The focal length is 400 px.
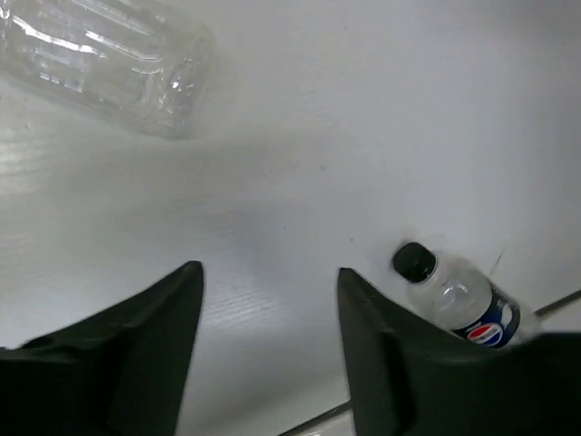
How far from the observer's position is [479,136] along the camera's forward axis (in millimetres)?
369

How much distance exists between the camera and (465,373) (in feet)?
0.146

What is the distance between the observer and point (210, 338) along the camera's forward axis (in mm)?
264

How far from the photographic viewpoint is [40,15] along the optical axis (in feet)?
0.671

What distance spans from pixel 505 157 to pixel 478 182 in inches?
1.76

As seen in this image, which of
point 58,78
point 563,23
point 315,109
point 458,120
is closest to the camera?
point 58,78

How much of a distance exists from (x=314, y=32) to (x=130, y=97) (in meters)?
0.135

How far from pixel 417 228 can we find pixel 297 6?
0.648 feet

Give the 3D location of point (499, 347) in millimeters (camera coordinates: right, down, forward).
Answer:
(173, 107, 327)

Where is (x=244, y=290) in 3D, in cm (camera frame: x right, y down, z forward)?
(-3.2, 5.0, 27.3)

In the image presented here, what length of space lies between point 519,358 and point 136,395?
7.6 centimetres

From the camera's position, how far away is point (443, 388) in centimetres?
5.0

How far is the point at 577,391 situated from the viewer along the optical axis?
0.107ft

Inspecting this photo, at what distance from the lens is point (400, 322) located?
90 millimetres

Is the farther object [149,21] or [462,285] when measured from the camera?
[462,285]

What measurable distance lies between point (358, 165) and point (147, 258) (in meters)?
0.168

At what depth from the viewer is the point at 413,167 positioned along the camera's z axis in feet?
1.098

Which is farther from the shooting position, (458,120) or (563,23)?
(563,23)

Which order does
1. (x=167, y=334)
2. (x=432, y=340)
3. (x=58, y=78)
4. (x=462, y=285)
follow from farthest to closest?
(x=462, y=285), (x=58, y=78), (x=167, y=334), (x=432, y=340)

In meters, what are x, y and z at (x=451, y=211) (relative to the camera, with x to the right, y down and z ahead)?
(0.146, -0.006, 0.362)

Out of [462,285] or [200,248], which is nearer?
[200,248]

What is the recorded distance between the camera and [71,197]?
0.717ft

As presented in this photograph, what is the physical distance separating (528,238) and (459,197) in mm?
121
